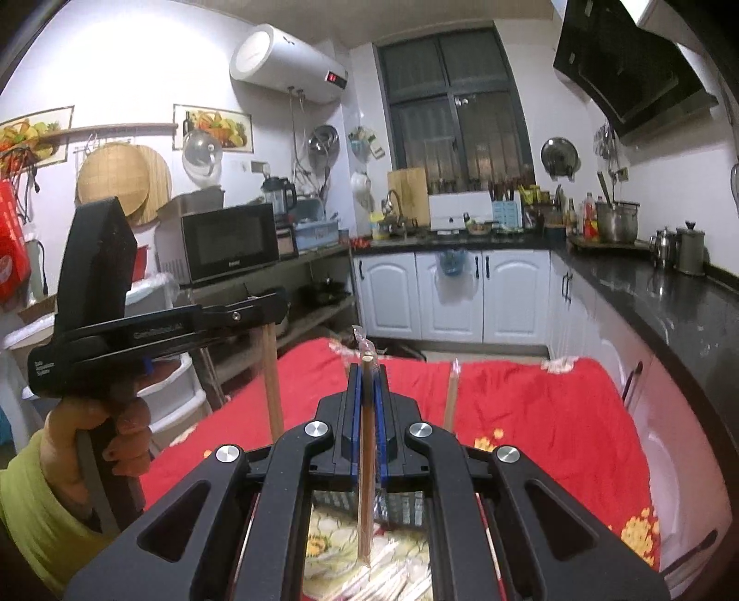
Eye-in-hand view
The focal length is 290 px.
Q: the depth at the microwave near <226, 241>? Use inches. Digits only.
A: 39.2
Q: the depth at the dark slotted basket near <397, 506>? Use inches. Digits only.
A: 9.9
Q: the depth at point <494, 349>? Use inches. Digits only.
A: 66.6
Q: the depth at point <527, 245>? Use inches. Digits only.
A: 55.1
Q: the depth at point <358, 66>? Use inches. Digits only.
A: 76.4
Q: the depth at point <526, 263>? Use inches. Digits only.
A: 56.3
